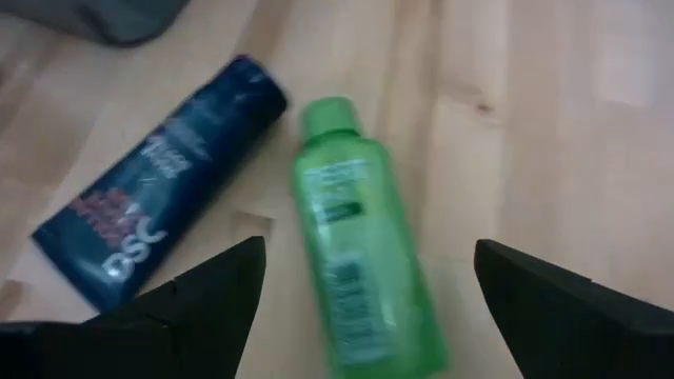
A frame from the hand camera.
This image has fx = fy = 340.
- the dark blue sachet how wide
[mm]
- That'd be about 33 millimetres.
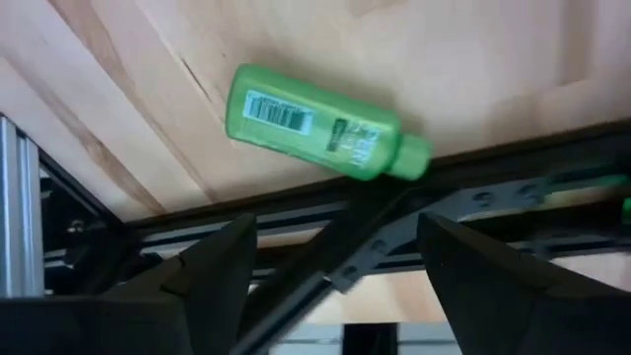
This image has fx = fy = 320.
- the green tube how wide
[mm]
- That'd be about 36 millimetres.
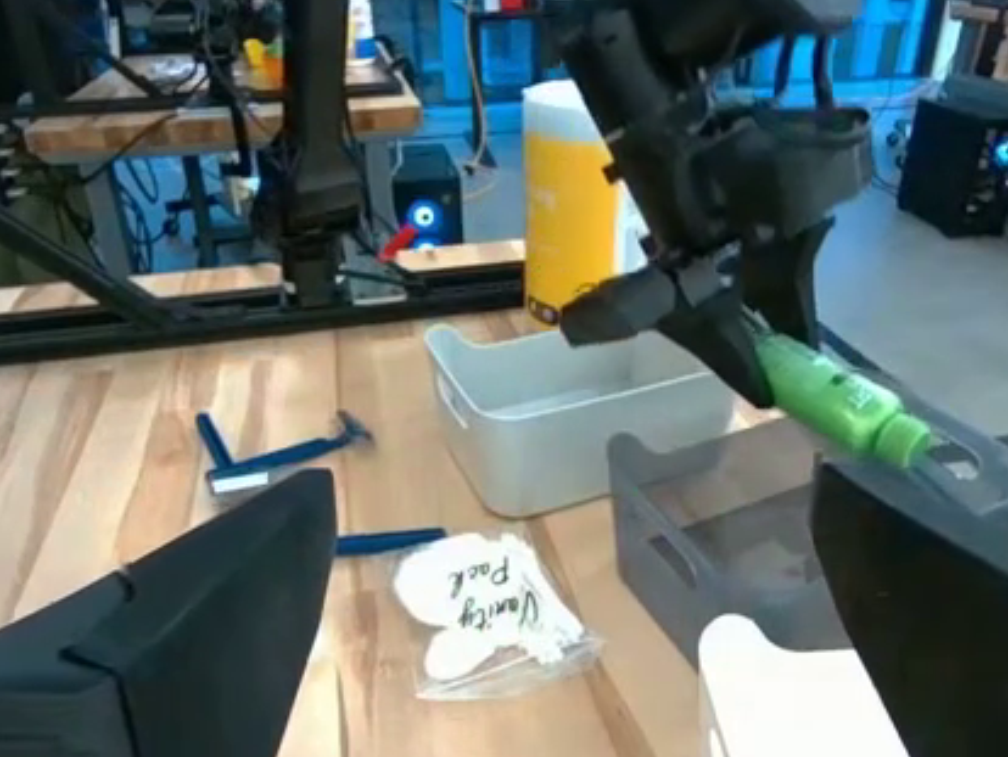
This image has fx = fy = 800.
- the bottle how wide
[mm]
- That'd be about 34 millimetres.
